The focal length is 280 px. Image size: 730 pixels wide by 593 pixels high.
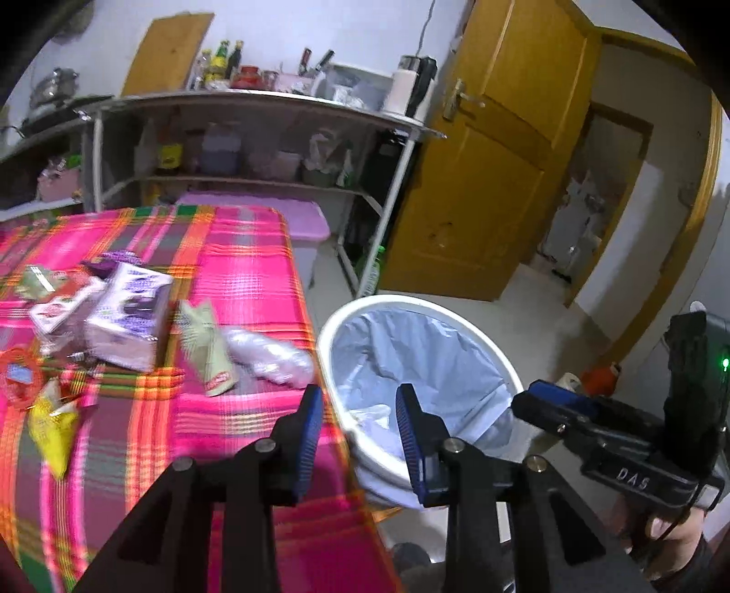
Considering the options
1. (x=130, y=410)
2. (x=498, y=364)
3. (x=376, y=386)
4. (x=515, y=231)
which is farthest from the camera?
(x=515, y=231)

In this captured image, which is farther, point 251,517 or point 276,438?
point 276,438

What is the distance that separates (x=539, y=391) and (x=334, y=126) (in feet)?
3.311

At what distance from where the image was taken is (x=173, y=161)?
0.772 metres

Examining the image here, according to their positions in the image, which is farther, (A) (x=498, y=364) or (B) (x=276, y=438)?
(A) (x=498, y=364)

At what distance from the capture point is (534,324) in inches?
61.12

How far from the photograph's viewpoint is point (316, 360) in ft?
0.696

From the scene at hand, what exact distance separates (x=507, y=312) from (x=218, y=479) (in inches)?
68.39

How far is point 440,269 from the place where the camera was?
4.233ft

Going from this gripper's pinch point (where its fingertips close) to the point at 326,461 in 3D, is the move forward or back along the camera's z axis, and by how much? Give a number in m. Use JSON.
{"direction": "forward", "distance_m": 0.020}

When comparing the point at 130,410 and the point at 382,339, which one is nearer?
the point at 130,410

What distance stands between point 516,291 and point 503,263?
609mm

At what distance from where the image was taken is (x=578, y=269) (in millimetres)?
2733

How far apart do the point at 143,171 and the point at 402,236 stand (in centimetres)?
111.9

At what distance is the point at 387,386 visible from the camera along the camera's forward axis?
40.6cm

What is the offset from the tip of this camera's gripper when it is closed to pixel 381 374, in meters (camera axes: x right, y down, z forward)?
(0.029, 0.047, 0.274)

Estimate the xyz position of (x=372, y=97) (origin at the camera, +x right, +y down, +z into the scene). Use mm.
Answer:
(36, -805, 786)

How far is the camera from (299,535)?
0.111 m

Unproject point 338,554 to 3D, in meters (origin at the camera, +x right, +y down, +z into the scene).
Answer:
(-0.012, 0.123, 0.107)

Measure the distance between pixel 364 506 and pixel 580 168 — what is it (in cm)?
345.2

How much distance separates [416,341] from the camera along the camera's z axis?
380 millimetres

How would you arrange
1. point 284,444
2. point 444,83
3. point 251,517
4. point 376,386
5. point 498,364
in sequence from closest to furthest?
point 251,517, point 284,444, point 498,364, point 376,386, point 444,83

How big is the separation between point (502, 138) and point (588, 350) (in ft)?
5.267

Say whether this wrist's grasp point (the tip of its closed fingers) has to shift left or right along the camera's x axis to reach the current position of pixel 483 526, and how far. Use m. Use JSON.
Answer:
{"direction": "right", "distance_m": 0.028}

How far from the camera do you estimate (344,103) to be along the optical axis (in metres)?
0.611

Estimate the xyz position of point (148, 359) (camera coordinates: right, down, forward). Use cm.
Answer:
(-13.8, 2.6, 14.1)

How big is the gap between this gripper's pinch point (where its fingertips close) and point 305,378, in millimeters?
61
